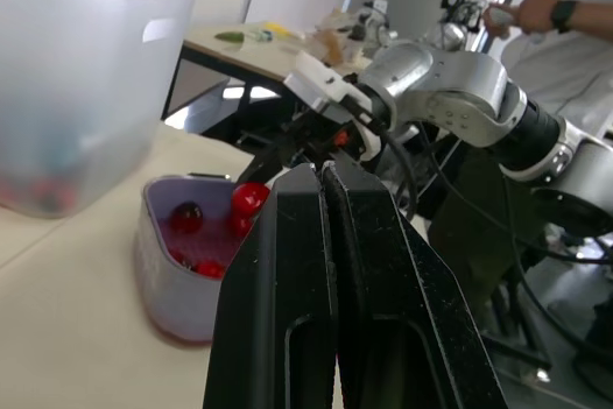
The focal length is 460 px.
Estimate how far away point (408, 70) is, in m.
0.363
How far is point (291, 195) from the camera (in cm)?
7.4
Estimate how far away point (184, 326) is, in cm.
32.6
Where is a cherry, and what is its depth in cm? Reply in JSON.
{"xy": [185, 221], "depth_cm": 42.3}
